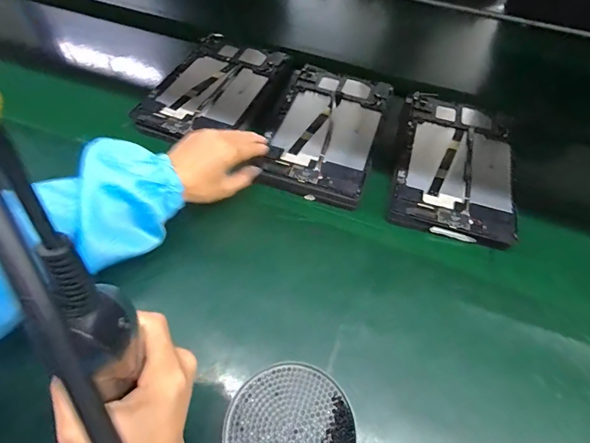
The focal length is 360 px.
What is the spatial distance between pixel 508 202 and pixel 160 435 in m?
0.444

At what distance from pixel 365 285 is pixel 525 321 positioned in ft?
0.563

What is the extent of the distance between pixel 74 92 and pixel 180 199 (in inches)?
12.86

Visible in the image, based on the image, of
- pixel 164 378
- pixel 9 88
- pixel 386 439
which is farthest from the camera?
pixel 9 88

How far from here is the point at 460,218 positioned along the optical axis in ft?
1.421

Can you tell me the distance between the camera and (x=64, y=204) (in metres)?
0.325

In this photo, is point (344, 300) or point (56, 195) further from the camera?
point (344, 300)

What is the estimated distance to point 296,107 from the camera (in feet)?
1.764

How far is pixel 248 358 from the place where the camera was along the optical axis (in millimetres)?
365

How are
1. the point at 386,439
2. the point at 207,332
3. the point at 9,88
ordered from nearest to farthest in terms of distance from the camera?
the point at 386,439 < the point at 207,332 < the point at 9,88

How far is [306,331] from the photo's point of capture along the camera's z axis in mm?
376

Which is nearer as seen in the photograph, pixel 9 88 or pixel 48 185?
pixel 48 185

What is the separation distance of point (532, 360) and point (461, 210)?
0.174 meters

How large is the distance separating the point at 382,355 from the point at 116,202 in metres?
0.301

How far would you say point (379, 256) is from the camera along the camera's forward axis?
42.7 centimetres

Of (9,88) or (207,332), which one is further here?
(9,88)

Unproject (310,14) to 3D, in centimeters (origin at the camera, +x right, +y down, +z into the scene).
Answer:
(3.7, -48.7, 85.3)

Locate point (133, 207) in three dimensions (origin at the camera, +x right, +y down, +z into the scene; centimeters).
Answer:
(-15.7, -1.3, 35.2)

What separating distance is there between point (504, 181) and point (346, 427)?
0.361m

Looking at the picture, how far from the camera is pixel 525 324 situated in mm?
385

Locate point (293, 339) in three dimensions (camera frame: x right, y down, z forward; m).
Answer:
(-0.001, 0.122, 0.373)

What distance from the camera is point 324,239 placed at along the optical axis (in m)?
0.436

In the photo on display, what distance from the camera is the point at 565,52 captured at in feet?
2.238
